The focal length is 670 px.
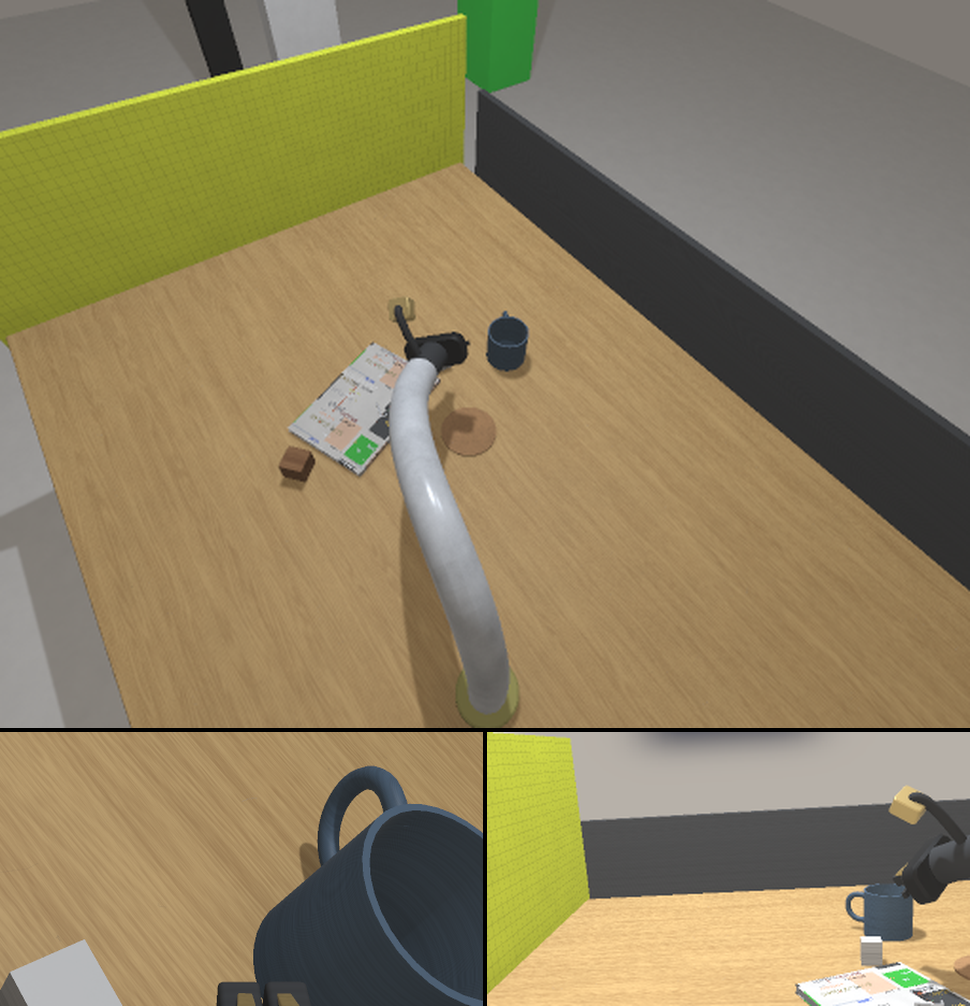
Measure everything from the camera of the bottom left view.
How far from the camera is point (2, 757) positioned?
27.8cm

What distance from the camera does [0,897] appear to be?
0.812 feet

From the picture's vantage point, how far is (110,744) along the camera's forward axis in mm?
309

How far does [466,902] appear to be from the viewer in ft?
0.945

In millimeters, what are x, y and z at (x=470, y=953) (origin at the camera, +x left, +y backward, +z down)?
(-94, -287, 35)

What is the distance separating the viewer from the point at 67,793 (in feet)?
0.934

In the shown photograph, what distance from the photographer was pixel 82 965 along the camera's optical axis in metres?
0.211

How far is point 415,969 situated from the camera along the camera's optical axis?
22.0cm

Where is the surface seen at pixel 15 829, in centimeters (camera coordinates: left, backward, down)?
(9.1, -26.4, -1.6)

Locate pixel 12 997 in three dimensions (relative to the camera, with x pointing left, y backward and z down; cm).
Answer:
(7.1, -20.4, 4.0)

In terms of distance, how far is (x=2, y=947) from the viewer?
0.782 ft

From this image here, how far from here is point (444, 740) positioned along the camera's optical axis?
440 millimetres
